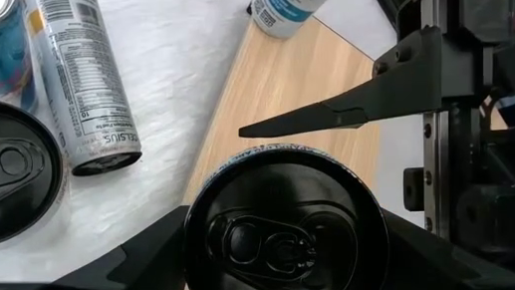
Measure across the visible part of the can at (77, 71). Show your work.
Actual size ≈ 5.2 cm
Opposite edges: (44, 82), (113, 61)
Size in pixels = √((113 - 44)² + (82 - 61)²) = 72 px
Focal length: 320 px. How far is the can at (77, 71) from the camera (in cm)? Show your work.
Distance from the camera = focal length · actual size / size in pixels = 320 · 5.2 / 72 = 23.1 cm
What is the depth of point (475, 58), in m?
0.112
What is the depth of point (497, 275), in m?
0.061
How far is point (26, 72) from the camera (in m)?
0.202
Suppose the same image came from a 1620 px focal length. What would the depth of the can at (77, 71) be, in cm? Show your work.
Distance from the camera = focal length · actual size / size in pixels = 1620 · 5.2 / 72 = 117.0 cm
